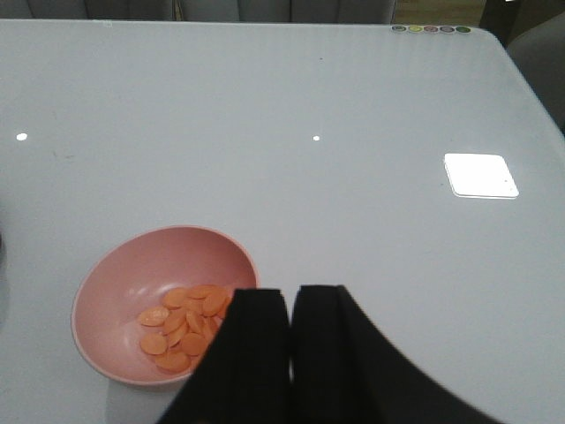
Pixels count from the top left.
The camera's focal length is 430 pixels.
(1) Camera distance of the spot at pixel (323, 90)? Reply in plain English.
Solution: 63.8 cm, roughly.
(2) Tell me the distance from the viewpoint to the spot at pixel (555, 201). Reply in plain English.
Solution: It's roughly 47.3 cm from the lens.
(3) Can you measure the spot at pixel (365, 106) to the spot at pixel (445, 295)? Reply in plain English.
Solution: About 30.8 cm, straight-line.
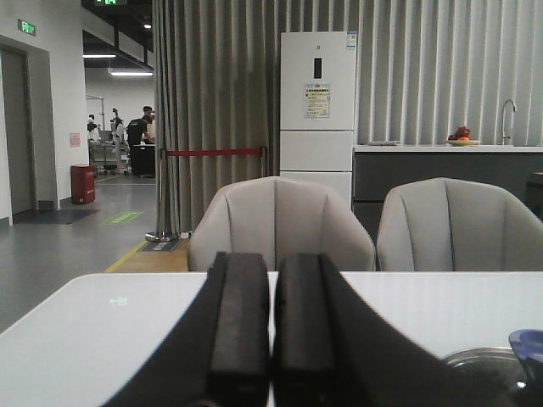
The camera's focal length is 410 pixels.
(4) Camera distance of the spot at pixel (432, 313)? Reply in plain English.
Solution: 68.7 cm, roughly.
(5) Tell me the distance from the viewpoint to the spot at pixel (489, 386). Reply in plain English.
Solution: It's roughly 6.8 cm from the lens.
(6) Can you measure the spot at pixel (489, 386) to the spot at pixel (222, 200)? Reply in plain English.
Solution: About 108.3 cm, straight-line.
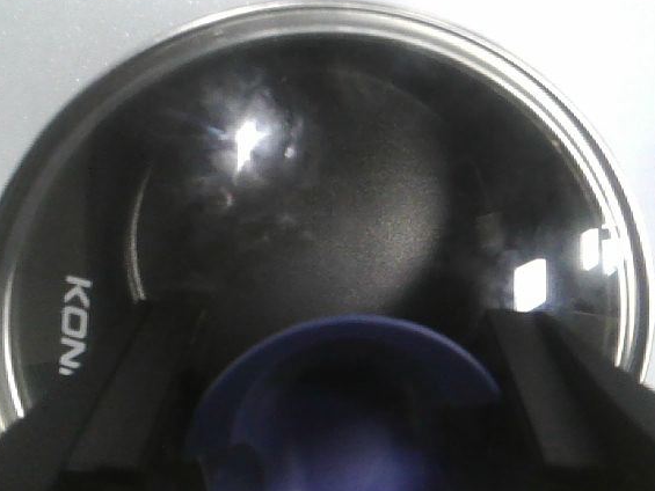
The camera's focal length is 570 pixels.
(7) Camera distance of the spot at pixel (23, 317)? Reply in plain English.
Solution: 14.4 cm, roughly.
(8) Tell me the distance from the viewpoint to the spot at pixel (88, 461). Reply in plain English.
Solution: It's roughly 7.3 cm from the lens.
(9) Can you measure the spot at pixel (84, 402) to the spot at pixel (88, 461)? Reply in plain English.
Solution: About 1.1 cm, straight-line.
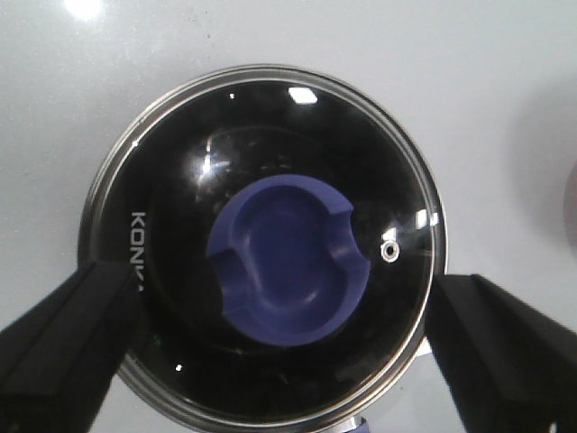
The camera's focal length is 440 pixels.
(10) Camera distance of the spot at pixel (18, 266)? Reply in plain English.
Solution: 27.3 cm, roughly.
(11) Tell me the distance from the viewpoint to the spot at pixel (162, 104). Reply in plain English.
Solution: It's roughly 19.8 cm from the lens.
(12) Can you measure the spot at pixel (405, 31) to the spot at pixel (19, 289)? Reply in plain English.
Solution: About 30.4 cm, straight-line.
